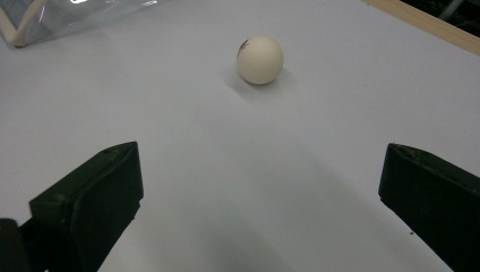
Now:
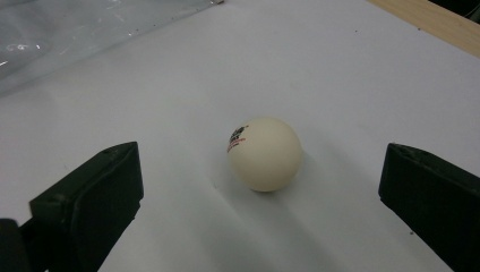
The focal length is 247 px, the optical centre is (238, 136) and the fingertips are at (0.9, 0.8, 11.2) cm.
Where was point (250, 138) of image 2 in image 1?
[253, 44]
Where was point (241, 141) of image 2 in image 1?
[247, 45]
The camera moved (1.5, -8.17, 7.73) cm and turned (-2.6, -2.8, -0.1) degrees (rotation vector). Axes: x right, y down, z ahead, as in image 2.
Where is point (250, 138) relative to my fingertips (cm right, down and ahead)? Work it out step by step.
In image 1: (253, 44)
Lens distortion: small
Without the rotation = (253, 44) rotated by (2.6, 2.8, 0.1) degrees = (266, 31)
Shift in y = 31 − 138 = -107 px
Pixels from centre = 31 − 136 = -105 px
Depth = (focal length × move down − pixels from centre × move ahead) ÷ shift = (247 × (-8.17) − (-105) × 7.73) ÷ (-107) = (-2017.99 − (-811.65)) ÷ (-107) = -1206.34 ÷ (-107) = 11.3 cm
Right of the camera = (x − centre x) × depth ÷ focal length = (250 − 238) × 11.3 ÷ 247 = 0.5 cm
Down from the camera = (y − centre y) × depth ÷ focal length = (138 − 136) × 11.3 ÷ 247 = 0.1 cm
Offset = (right, down, depth) − fingertips = (0.5, 0.1, 11.3) − (0.9, 0.8, 11.2) = (-0.4, -0.7, 0.1) cm
Between the fingers? yes
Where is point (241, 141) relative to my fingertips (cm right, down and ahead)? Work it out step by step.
In image 1: (247, 45)
Lens distortion: small
Without the rotation = (247, 45) rotated by (2.6, 2.8, 0.1) degrees = (260, 32)
Shift in y = 32 − 141 = -109 px
Pixels from centre = 32 − 136 = -104 px
Depth = (focal length × move down − pixels from centre × move ahead) ÷ shift = (247 × (-8.17) − (-104) × 7.73) ÷ (-109) = (-2017.99 − (-803.92)) ÷ (-109) = -1214.07 ÷ (-109) = 11.1 cm
Right of the camera = (x − centre x) × depth ÷ focal length = (241 − 238) × 11.1 ÷ 247 = 0.1 cm
Down from the camera = (y − centre y) × depth ÷ focal length = (141 − 136) × 11.1 ÷ 247 = 0.2 cm
Offset = (right, down, depth) − fingertips = (0.1, 0.2, 11.1) − (0.9, 0.8, 11.2) = (-0.8, -0.6, -0.1) cm
Between the fingers? yes
